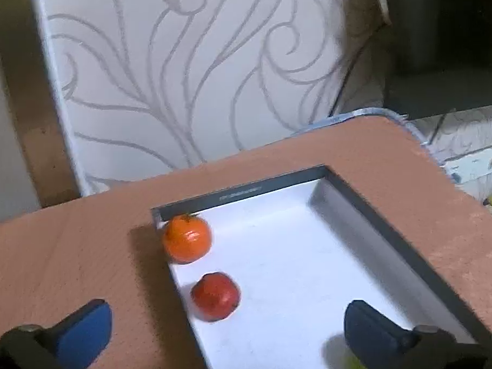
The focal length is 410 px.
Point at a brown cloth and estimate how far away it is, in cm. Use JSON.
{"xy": [39, 265], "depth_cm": 35.1}
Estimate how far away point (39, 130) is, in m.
0.42
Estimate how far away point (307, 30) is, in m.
0.54
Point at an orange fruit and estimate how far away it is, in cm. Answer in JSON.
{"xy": [186, 234], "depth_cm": 32.9}
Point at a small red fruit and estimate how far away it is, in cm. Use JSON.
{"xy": [216, 295], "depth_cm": 28.1}
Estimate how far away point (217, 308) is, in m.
0.28
